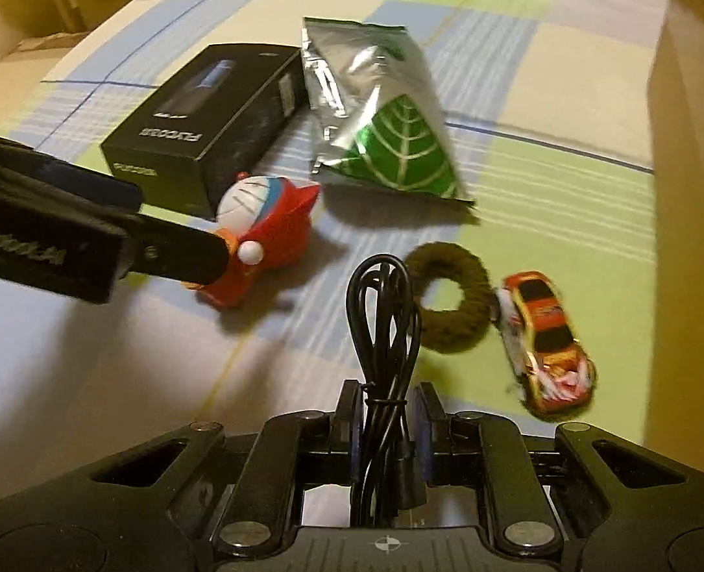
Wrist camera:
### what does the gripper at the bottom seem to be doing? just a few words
holding a bundled black cable

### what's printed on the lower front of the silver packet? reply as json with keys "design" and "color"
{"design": "leaf", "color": "green"}

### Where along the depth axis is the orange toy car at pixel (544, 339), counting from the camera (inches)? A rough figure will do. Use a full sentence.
The camera depth at the orange toy car at pixel (544, 339) is 7 inches.

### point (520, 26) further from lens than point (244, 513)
Yes

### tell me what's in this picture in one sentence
a robot gripper holds a coiled black cable over a checked cloth with a toy car, a fuzzy dark ring, a red and white figurine, a black box and a silver and green packet, while another black robot arm reaches in from the left.

